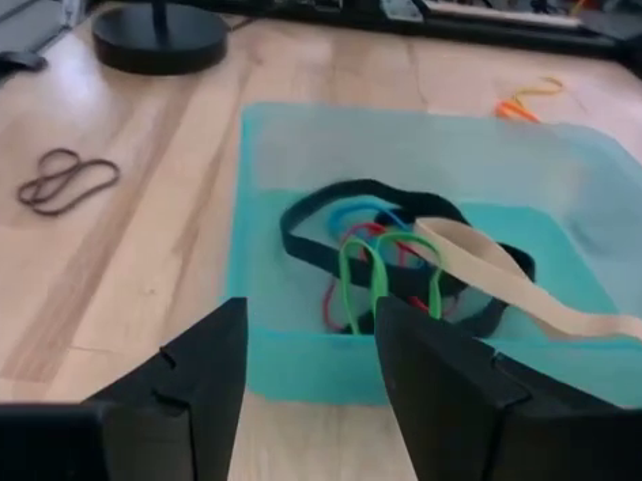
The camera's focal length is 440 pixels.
Prompt: If the end effector travels 4 inches straight along where it's pointed, does it stop short of the shallow translucent teal plastic bin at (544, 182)?
Response: yes

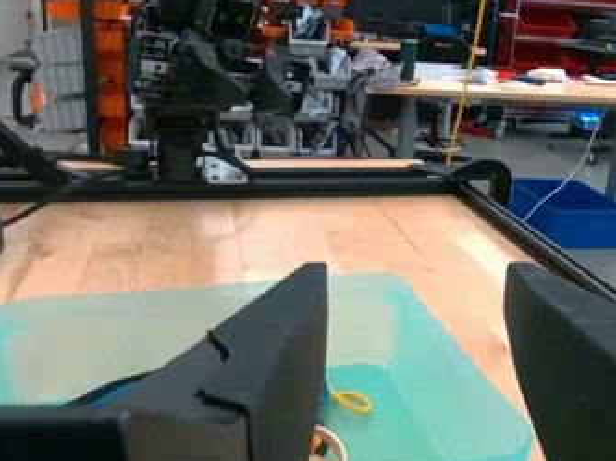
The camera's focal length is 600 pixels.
Prompt: If the end effector travels 5 inches straight along where it's pointed, does it stop short of the shallow translucent teal plastic bin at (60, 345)?
Response: yes

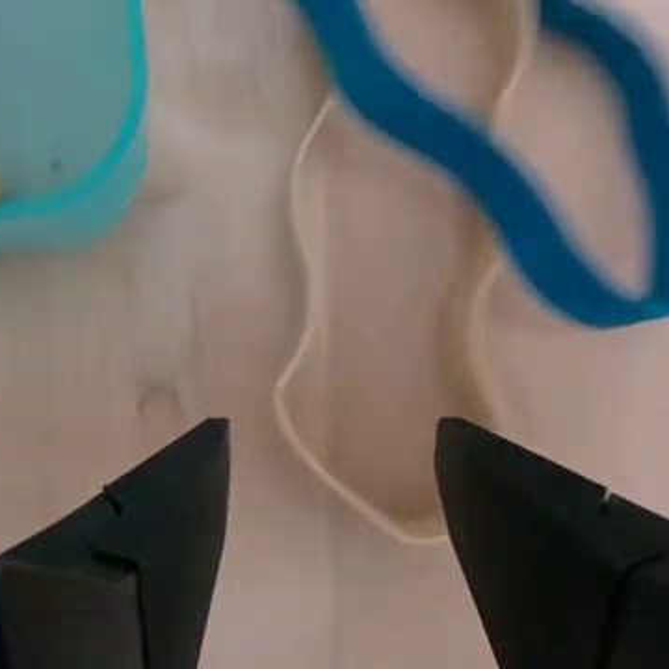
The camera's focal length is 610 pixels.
Prompt: If the end effector travels 1.7 inches straight along where it's pointed, does it stop short of the shallow translucent teal plastic bin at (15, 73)?
Response: yes

